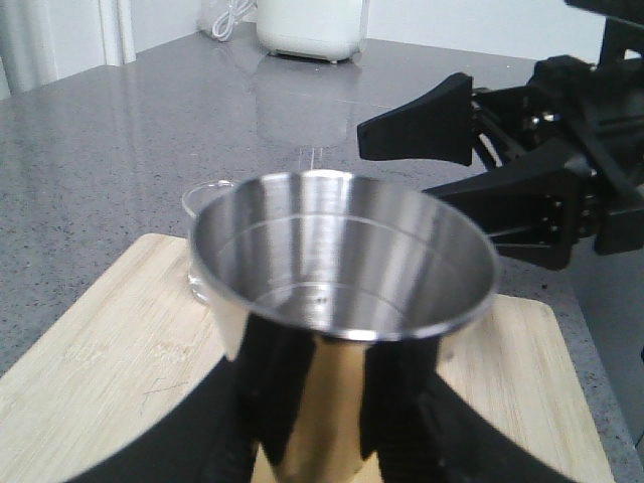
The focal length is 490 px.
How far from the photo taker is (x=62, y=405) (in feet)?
0.726

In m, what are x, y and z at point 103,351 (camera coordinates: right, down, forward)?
(-0.110, 0.065, 0.250)

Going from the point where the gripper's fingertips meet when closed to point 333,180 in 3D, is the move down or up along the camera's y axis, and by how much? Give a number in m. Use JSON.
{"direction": "up", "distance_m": 0.041}

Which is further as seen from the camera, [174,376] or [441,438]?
[174,376]

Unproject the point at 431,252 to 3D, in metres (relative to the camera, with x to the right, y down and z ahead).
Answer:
(0.020, 0.006, 0.089)

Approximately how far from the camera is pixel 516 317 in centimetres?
30.4

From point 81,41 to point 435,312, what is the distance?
31.20 inches

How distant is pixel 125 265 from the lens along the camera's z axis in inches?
12.34

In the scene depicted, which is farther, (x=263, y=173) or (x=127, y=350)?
(x=263, y=173)

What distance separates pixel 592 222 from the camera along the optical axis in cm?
20.2

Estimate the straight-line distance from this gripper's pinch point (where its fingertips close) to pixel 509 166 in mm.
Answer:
132

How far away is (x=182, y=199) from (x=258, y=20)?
658mm

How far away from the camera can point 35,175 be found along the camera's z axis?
17.49 inches

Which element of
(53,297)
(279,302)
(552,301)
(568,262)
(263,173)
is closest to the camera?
(279,302)

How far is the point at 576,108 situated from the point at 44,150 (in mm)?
470

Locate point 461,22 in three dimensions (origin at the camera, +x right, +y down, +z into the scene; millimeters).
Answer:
(328, -470, 1182)

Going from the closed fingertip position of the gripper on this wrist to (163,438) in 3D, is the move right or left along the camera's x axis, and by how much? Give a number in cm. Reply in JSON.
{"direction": "left", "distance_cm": 2.2}

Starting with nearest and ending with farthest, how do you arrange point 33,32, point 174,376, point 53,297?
point 174,376
point 53,297
point 33,32

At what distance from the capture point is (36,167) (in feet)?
1.503

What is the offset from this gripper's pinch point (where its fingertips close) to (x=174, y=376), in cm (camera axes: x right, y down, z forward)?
(-7.1, 4.2, 12.4)

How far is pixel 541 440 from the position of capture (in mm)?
227

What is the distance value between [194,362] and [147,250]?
0.109m

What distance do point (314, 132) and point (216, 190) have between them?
0.669 feet

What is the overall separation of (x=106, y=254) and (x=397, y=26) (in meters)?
1.050

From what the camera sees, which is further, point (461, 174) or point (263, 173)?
point (461, 174)

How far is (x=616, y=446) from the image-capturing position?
250mm

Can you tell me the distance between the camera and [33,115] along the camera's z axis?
1.876ft
